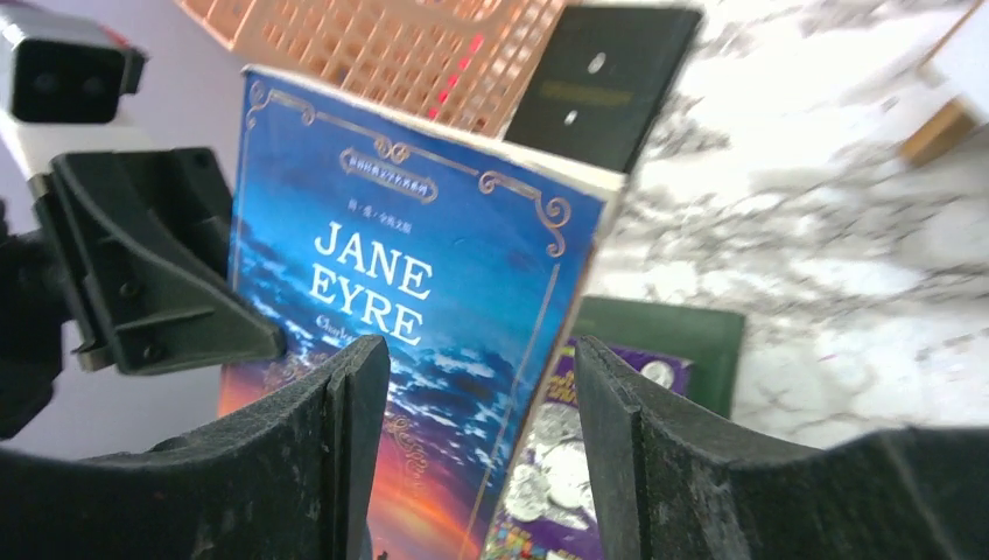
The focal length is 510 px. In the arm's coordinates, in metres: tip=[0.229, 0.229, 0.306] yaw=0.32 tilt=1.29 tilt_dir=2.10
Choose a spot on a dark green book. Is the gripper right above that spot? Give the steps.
Dark green book: at (692, 333)
Going straight down, the gripper lands at: (505, 355)
Offset right in the picture ≈ -0.007 m (measured parallel to the ground, though from here the point appears right of the landing spot)
Offset up in the picture ≈ 0.064 m
Picture right, in the arm's axes = (cos(yaw), sin(yaw)) = (cos(0.32), sin(0.32)) = (0.949, 0.315)
Picture up, in the arm's axes = (-sin(yaw), cos(yaw)) = (-0.315, 0.949)
Move = offset right × picture right + offset up × picture up = -0.007 × (0.949, 0.315) + 0.064 × (-0.315, 0.949) = (-0.027, 0.059) m
New position = tip + move = (0.229, 0.229) + (-0.027, 0.059) = (0.202, 0.288) m
Length of the move = √((-0.027)² + 0.059²) = 0.065 m
Lined up (within 0.02 m)? 0.065 ≥ 0.02, so no
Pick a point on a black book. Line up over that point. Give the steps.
Black book: at (605, 72)
Going straight down, the gripper lands at: (505, 355)
Offset right in the picture ≈ -0.048 m (measured parallel to the ground, though from here the point appears right of the landing spot)
Offset up in the picture ≈ 0.322 m
Picture right, in the arm's axes = (cos(yaw), sin(yaw)) = (cos(0.32), sin(0.32)) = (0.949, 0.315)
Picture up, in the arm's axes = (-sin(yaw), cos(yaw)) = (-0.315, 0.949)
Move = offset right × picture right + offset up × picture up = -0.048 × (0.949, 0.315) + 0.322 × (-0.315, 0.949) = (-0.147, 0.290) m
New position = tip + move = (0.229, 0.229) + (-0.147, 0.290) = (0.082, 0.519) m
Length of the move = √((-0.147)² + 0.290²) = 0.325 m
Lined up before moving (within 0.02 m)? 0.325 ≥ 0.02, so no
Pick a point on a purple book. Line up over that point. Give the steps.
Purple book: at (544, 527)
Going straight down, the gripper lands at: (505, 355)
Offset right in the picture ≈ -0.133 m (measured parallel to the ground, though from here the point appears right of the landing spot)
Offset up in the picture ≈ -0.076 m
Picture right, in the arm's axes = (cos(yaw), sin(yaw)) = (cos(0.32), sin(0.32)) = (0.949, 0.315)
Picture up, in the arm's axes = (-sin(yaw), cos(yaw)) = (-0.315, 0.949)
Move = offset right × picture right + offset up × picture up = -0.133 × (0.949, 0.315) + (-0.076) × (-0.315, 0.949) = (-0.102, -0.114) m
New position = tip + move = (0.229, 0.229) + (-0.102, -0.114) = (0.127, 0.115) m
Length of the move = √((-0.102)² + (-0.114)²) = 0.153 m
Lined up before moving (within 0.02 m)? 0.153 ≥ 0.02, so no
